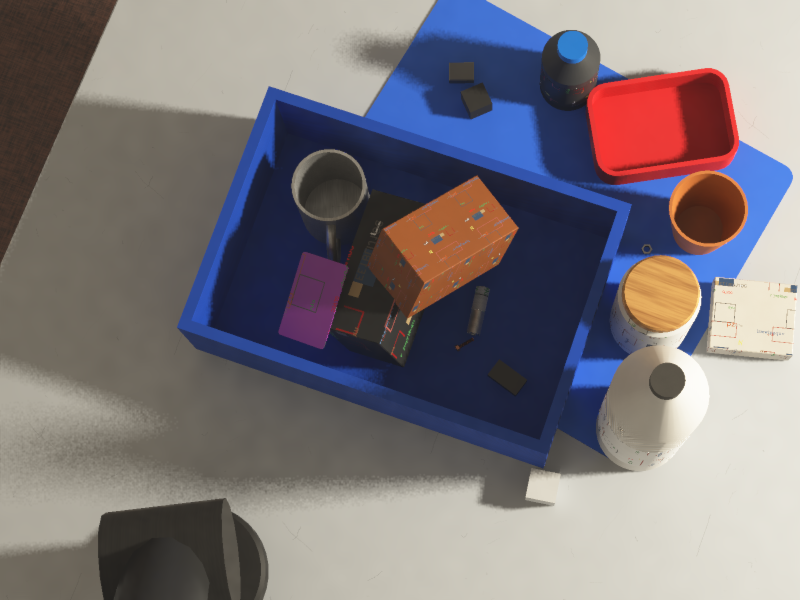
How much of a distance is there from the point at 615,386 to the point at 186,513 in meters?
0.402

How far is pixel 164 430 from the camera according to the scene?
189.0 centimetres

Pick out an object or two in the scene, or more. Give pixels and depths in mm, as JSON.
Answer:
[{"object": "box", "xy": [752, 318], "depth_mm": 1854}]

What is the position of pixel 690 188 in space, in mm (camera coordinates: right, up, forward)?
(294, 113, 1853)

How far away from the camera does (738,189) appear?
1821mm

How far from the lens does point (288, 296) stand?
1.907m

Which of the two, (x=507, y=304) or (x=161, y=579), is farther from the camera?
(x=507, y=304)

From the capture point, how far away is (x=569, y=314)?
1.889 meters

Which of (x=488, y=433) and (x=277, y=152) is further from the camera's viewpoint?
(x=277, y=152)

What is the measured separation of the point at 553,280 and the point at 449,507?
0.847ft

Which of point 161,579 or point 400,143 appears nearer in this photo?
point 161,579

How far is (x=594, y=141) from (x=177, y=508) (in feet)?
1.914

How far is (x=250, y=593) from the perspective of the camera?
5.964 feet

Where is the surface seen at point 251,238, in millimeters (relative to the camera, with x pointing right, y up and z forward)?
(-156, 65, 1922)

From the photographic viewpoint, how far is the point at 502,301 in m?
1.895

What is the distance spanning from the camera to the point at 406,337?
1854mm

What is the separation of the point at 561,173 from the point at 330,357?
0.310 m

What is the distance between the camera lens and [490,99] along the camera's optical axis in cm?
191.7
